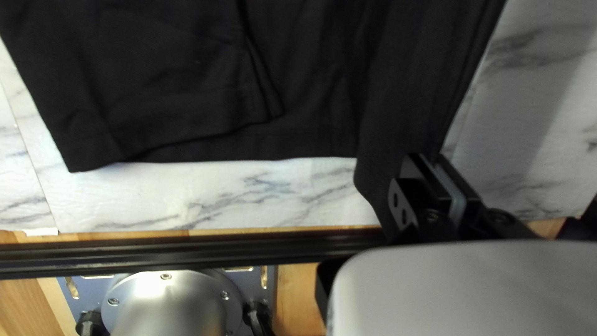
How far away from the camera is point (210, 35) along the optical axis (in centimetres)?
18.9

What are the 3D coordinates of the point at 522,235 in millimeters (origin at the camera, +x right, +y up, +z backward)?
(72, -20, -102)

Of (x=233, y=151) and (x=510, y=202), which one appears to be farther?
(x=510, y=202)

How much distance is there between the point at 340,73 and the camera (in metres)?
0.209

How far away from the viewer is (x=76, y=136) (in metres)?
0.199

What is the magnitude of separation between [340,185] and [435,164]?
0.407ft

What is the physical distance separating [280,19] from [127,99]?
105mm

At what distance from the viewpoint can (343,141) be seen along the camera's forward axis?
0.229m

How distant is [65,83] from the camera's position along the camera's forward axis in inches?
7.41

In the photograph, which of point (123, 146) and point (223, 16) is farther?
point (123, 146)

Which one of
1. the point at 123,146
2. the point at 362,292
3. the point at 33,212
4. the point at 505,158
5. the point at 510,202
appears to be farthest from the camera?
the point at 510,202

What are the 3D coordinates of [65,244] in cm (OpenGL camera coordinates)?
(-18.1, -6.0, -26.5)

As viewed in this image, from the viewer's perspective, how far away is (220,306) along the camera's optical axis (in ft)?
0.941

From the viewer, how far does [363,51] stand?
0.671 feet

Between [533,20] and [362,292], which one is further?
[533,20]

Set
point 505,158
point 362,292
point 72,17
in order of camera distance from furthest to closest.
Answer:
point 505,158 > point 72,17 > point 362,292

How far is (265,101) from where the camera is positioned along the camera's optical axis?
21.1 centimetres

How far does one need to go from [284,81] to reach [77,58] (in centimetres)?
12.0

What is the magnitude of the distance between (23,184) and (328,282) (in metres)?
0.244

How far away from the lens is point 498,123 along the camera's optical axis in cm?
24.9

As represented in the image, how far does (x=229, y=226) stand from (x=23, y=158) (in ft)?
0.490

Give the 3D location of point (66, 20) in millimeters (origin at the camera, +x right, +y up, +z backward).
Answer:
(-122, 82, -179)

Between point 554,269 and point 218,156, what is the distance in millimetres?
194
